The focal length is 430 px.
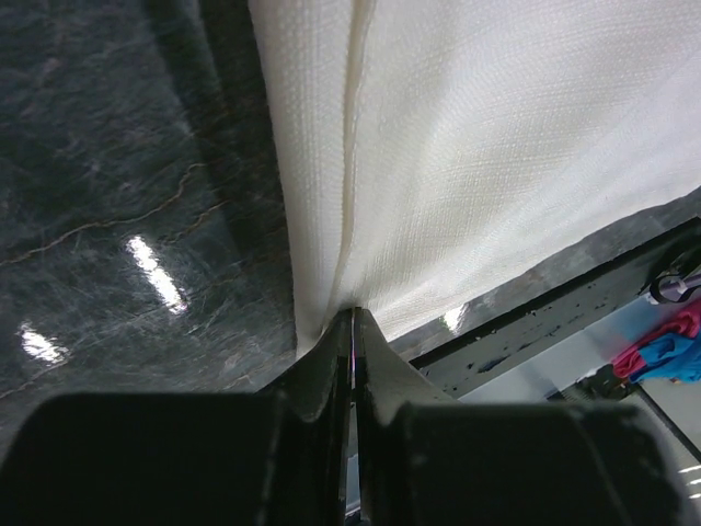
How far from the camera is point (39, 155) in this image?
0.218 feet

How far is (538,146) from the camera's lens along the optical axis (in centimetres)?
12.8

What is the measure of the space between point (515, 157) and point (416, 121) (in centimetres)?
4.5

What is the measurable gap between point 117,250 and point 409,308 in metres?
0.11

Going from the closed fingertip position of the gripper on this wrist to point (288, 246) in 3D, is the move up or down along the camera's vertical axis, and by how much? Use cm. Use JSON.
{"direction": "up", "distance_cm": 2.4}

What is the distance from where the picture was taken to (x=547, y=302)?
0.28 m

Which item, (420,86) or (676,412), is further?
(676,412)

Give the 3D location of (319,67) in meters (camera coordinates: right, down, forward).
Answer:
(-0.006, -0.034, 0.074)

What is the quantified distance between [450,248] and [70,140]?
11.3cm

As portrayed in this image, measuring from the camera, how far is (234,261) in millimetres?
107

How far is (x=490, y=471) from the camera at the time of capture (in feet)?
0.10

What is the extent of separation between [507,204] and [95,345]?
0.13 meters

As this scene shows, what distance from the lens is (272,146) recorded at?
0.282 feet

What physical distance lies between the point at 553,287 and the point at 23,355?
0.841 feet

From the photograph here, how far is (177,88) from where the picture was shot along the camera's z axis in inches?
2.71

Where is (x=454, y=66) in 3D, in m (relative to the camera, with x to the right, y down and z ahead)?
(0.020, -0.042, 0.089)

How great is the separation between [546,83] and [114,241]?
10.8 centimetres

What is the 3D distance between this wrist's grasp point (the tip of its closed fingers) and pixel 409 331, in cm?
5.1

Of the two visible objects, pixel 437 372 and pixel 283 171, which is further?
pixel 437 372

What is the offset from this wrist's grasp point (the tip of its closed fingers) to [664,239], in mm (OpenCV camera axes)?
(225, -37, 159)

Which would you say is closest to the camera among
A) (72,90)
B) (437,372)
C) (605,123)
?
(72,90)

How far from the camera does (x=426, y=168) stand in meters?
0.11

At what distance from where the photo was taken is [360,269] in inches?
5.10

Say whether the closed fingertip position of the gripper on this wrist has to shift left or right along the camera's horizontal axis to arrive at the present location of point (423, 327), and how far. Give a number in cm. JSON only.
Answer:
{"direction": "right", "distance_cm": 3.3}

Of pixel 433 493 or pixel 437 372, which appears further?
pixel 437 372

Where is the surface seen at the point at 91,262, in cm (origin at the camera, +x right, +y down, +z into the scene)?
(-5.4, -0.1, 8.6)

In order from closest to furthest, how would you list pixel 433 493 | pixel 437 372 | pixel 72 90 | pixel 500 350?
pixel 433 493 → pixel 72 90 → pixel 437 372 → pixel 500 350
